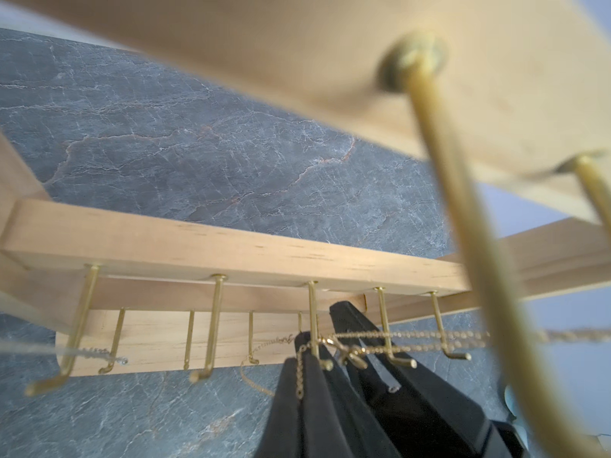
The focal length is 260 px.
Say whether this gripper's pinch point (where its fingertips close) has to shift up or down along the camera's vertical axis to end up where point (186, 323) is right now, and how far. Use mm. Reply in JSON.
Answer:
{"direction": "down", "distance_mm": 31}

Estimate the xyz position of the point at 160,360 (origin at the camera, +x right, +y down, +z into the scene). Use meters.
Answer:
(-0.122, 0.104, 0.213)

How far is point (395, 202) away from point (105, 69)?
44.6 centimetres

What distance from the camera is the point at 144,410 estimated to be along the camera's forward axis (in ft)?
0.67

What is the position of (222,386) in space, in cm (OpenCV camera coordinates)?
(-7.7, 13.5, 23.5)

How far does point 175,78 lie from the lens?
331mm

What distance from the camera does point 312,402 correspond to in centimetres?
7.2

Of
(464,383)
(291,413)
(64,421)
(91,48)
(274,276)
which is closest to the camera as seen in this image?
(291,413)

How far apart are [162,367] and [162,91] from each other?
29.7cm

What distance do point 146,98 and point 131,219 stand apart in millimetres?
292

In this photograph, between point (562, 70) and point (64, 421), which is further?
point (64, 421)

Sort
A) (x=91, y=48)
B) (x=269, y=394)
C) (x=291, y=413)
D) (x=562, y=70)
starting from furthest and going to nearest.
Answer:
1. (x=91, y=48)
2. (x=269, y=394)
3. (x=291, y=413)
4. (x=562, y=70)

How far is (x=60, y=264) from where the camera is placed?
80mm

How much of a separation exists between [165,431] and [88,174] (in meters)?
0.23

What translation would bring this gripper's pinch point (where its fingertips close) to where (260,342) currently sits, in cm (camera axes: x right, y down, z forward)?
(-3.9, 5.1, 14.9)

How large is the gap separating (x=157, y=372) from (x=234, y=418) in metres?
0.08

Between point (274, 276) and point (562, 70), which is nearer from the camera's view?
point (562, 70)

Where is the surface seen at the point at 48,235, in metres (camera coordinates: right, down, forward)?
(-0.078, 0.002, 0.075)

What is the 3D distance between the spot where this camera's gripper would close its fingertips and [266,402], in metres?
0.19

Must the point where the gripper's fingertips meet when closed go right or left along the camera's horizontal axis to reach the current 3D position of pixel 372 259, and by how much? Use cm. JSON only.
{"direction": "right", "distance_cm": 3.6}

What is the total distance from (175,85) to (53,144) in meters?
0.15

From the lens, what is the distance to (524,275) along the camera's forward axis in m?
0.13

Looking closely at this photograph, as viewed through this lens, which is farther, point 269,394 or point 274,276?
point 269,394

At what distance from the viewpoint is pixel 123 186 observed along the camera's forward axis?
25.4 centimetres

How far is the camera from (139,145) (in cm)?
27.7

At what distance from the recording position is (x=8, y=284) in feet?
0.24

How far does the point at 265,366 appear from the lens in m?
0.26
